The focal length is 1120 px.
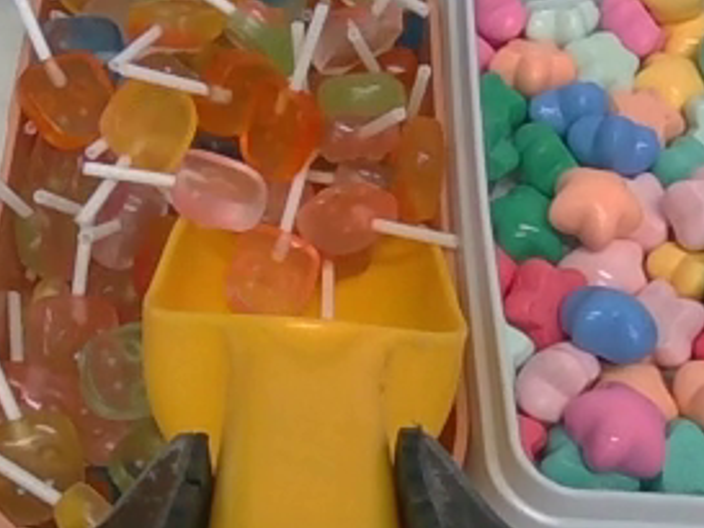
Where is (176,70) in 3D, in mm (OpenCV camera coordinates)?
(-41, -45, 260)

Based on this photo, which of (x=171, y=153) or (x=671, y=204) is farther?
(x=671, y=204)

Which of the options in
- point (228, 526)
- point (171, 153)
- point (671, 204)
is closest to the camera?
point (228, 526)

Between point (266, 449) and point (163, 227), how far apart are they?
0.433 feet

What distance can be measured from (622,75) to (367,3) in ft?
0.312

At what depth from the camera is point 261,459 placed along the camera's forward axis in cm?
12.6

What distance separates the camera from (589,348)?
263mm

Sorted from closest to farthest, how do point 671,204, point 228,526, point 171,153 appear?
point 228,526 → point 171,153 → point 671,204

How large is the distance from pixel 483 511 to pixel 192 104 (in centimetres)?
15.7

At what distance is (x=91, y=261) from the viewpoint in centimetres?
24.4

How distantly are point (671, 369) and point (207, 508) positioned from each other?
0.177m

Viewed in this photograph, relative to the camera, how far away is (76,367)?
0.235 meters

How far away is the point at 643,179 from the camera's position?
0.300 meters

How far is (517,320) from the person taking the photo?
0.892 ft

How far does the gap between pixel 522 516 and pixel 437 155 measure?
8.5 centimetres

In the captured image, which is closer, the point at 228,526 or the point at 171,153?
the point at 228,526

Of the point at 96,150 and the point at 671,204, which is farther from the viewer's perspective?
the point at 671,204

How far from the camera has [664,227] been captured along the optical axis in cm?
29.2

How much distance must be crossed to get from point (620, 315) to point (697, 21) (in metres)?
0.121

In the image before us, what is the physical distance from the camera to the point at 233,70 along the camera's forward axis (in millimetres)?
249

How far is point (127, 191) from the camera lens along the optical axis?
25.0 cm

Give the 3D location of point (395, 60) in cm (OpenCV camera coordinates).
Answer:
(1.1, -5.0, 28.0)

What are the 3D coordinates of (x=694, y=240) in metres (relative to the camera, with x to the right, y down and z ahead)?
(0.086, -0.006, 0.283)
